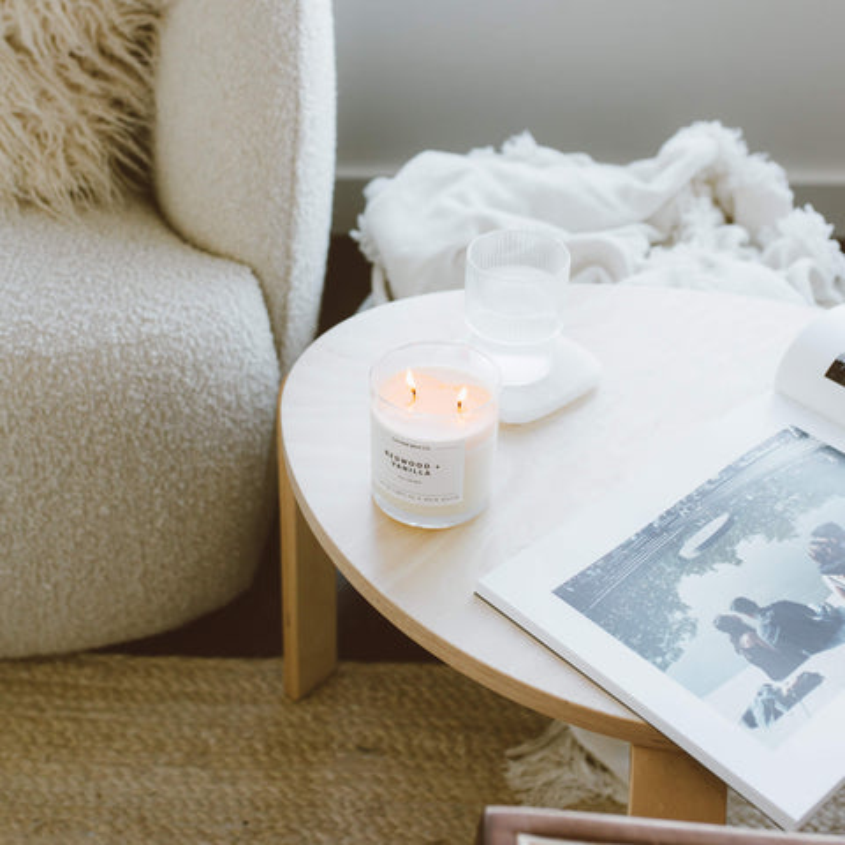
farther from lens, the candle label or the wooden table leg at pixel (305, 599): The wooden table leg
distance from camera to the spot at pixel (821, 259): 1509mm
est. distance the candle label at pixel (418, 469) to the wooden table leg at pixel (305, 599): 352mm
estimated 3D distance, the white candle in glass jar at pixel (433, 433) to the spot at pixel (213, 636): 561mm
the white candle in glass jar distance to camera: 938mm
